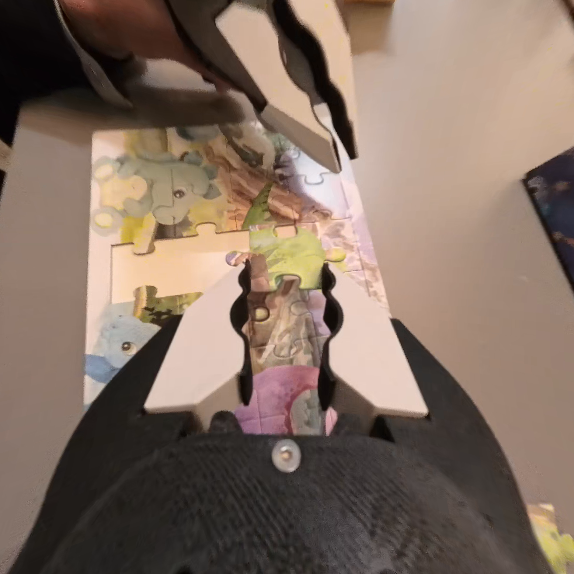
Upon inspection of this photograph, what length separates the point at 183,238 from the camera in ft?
0.63

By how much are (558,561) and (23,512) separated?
326 millimetres

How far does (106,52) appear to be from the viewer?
18.7cm

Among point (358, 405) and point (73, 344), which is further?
point (73, 344)

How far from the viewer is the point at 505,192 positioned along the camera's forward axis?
0.728 ft

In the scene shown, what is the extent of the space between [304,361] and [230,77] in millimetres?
174

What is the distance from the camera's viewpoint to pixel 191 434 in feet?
0.20

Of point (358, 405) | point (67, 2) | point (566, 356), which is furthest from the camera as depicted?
point (566, 356)

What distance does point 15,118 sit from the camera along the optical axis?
218 mm

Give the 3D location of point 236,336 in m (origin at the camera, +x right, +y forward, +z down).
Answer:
(-0.017, 0.083, 0.017)

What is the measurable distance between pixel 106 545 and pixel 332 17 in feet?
0.72

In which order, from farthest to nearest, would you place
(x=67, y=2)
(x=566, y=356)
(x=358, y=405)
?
(x=566, y=356), (x=67, y=2), (x=358, y=405)

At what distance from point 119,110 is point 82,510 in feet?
0.93

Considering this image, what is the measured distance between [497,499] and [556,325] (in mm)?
227

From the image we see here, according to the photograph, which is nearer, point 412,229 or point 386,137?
point 412,229

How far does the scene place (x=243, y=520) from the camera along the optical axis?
0.137 feet

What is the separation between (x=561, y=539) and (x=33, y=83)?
0.51 m

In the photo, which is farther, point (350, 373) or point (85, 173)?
point (85, 173)

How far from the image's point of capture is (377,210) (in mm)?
209

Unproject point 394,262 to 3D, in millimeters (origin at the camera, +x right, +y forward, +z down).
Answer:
(88, 198, -20)

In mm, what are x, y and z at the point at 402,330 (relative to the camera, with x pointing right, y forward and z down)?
(41, 86, 15)

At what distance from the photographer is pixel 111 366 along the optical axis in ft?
0.54

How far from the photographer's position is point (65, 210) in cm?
19.0
